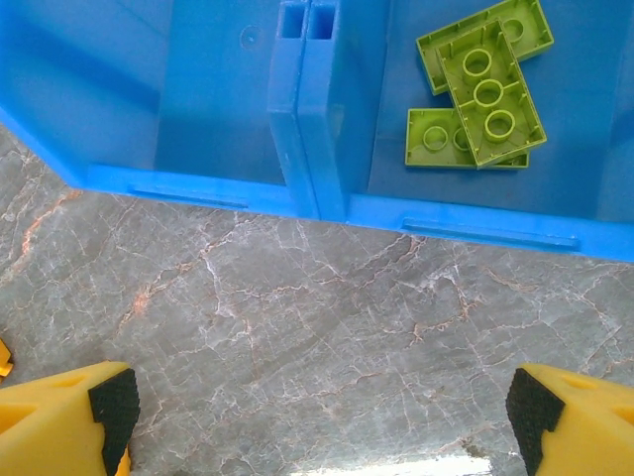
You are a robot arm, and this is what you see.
**how much distance between gripper fingers and the blue bin at pixel (306, 109)**
The fingertips are 3.4 inches from the blue bin at pixel (306, 109).

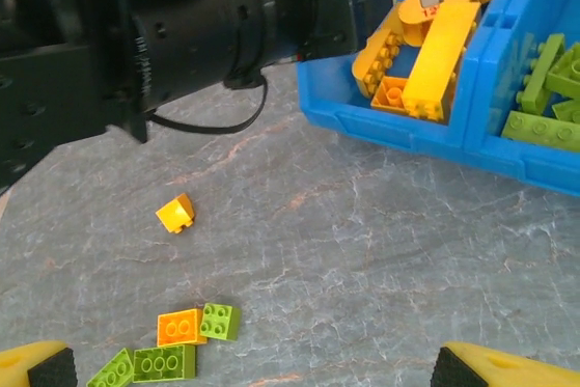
**how much distance between gripper fingers and the longer green brick at pixel (163, 362)**
The fingertips are 13.4 inches from the longer green brick at pixel (163, 362).

